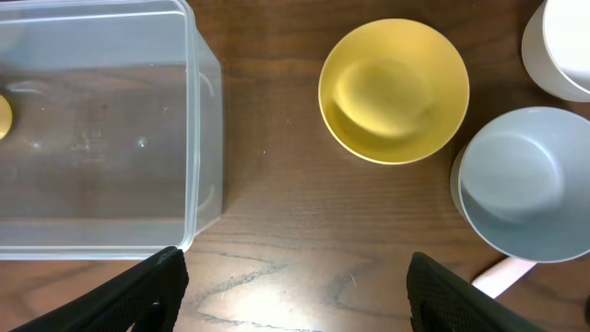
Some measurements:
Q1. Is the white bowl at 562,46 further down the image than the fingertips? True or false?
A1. False

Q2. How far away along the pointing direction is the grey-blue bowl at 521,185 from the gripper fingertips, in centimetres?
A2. 16.7 centimetres

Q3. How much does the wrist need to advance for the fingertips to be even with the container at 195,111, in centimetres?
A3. 13.2 centimetres

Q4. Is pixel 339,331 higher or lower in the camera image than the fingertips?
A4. Lower

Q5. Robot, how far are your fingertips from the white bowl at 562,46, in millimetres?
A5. 335 millimetres

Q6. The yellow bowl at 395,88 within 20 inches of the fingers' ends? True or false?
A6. True

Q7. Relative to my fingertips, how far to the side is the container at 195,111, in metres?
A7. 0.068 metres to the left

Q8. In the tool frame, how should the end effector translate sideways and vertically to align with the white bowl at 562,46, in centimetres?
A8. 24.5 centimetres to the right, 5.7 centimetres up

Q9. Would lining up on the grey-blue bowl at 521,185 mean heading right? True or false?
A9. True

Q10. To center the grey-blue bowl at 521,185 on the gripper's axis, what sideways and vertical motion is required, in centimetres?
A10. 20.7 centimetres to the right, 5.8 centimetres down

